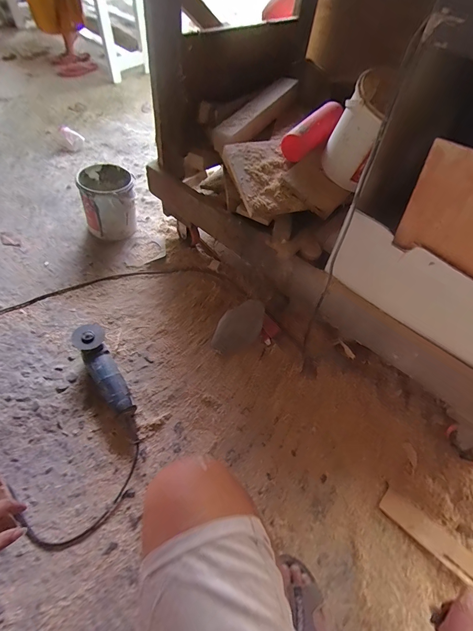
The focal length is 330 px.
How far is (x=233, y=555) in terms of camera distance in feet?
1.131

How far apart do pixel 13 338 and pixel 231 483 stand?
0.855 meters

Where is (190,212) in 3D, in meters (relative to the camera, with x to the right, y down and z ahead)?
(-0.155, -0.350, 1.103)

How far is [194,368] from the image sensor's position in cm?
90.9

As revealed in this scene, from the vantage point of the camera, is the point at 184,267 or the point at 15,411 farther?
the point at 184,267

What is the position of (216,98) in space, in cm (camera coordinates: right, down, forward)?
(-6.5, -70.6, 105.8)

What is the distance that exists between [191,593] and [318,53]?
5.207 feet

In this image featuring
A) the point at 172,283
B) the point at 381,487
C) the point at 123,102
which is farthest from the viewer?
the point at 123,102

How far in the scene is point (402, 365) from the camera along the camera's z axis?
2.521 ft

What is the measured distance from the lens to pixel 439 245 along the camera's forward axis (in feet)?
1.794

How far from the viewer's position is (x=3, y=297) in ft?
3.467

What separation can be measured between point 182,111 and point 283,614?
1.132m

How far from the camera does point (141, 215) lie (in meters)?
1.337

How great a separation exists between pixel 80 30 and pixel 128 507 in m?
2.740

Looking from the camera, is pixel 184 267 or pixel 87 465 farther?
pixel 184 267

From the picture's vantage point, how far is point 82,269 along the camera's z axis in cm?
113.9

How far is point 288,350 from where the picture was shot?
93.9 centimetres

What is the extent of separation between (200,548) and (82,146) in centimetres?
174.0

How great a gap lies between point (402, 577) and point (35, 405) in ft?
3.017

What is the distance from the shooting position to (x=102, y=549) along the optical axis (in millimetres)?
660

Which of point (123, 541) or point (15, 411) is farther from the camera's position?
point (15, 411)

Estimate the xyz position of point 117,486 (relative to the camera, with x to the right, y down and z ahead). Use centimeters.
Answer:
(-26.4, 38.0, 72.5)

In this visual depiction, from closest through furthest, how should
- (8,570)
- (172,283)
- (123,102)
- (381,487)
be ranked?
(8,570) → (381,487) → (172,283) → (123,102)
